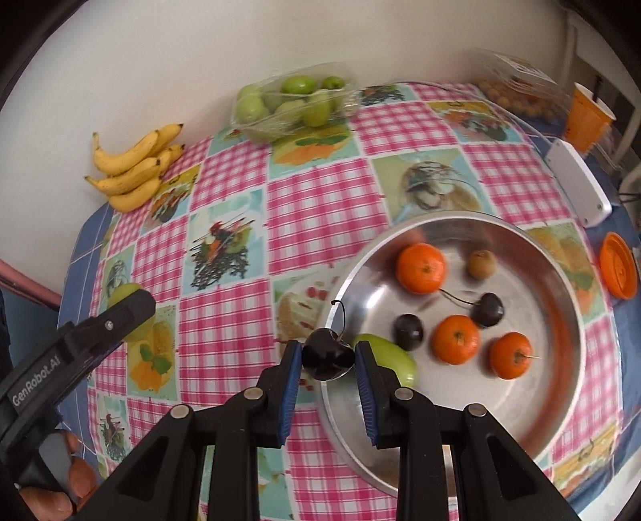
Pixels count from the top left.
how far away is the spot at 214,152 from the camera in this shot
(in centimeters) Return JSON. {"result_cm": 34.9}
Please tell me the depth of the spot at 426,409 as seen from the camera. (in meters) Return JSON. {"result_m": 0.070}
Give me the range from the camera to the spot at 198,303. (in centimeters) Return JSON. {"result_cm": 24.9}
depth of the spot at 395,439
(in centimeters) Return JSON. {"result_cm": 6.5}
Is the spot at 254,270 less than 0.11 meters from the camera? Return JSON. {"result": false}
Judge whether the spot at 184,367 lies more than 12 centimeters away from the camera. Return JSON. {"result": true}
